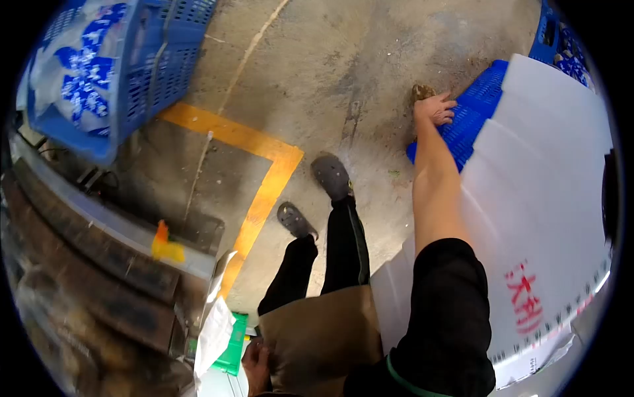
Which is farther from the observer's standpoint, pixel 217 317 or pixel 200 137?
pixel 217 317

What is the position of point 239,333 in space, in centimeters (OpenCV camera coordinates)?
(-65.0, 125.3, 154.6)

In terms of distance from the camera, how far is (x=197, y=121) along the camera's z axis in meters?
0.541

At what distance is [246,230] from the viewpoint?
0.896 meters

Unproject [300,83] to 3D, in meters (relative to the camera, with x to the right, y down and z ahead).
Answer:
(-0.022, -0.327, 0.501)

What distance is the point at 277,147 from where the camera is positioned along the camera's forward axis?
2.077ft

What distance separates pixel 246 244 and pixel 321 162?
0.583 m

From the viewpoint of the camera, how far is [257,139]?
612 millimetres

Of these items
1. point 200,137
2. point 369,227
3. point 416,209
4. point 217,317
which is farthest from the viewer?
point 369,227

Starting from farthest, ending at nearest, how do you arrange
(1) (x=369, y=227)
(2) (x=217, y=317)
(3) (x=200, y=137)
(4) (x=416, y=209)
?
1. (1) (x=369, y=227)
2. (2) (x=217, y=317)
3. (3) (x=200, y=137)
4. (4) (x=416, y=209)

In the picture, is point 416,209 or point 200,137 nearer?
point 416,209

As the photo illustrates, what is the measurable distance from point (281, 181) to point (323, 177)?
0.149 metres

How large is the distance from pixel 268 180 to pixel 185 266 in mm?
528

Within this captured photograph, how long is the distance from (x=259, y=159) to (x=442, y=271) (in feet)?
2.041

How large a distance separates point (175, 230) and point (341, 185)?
0.857 m

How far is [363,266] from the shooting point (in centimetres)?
47.7

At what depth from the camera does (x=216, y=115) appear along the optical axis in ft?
1.775

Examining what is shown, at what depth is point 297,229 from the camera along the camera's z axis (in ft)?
2.642

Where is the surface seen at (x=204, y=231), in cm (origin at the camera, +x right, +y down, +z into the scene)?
(-50.9, 15.0, 89.0)

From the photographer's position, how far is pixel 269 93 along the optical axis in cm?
51.8

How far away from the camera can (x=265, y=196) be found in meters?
0.766

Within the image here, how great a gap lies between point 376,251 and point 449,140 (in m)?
0.757
